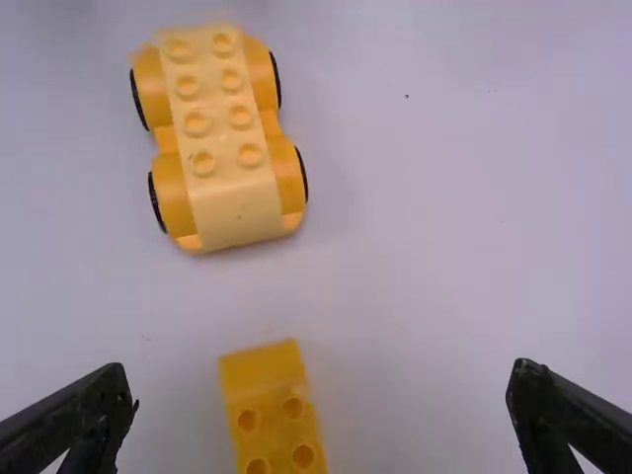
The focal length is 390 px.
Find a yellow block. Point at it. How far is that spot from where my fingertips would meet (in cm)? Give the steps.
Where the fingertips would meet: at (320, 383), depth ≈ 9.5 cm
Yellow block: at (272, 409), depth ≈ 13.6 cm
Forward = object depth - fingertip depth = 13.6 - 9.5 = 4.1 cm
Right of the fingertips ≈ -1.7 cm
Down from the fingertips ≈ 2.4 cm
Straight-line distance = √(forward² + right² + down²) = √(4.1² + (-1.7)² + 2.4²) = 5.0 cm
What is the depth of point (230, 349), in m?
0.161
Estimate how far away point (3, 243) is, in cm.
15.8
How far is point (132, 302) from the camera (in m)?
0.160
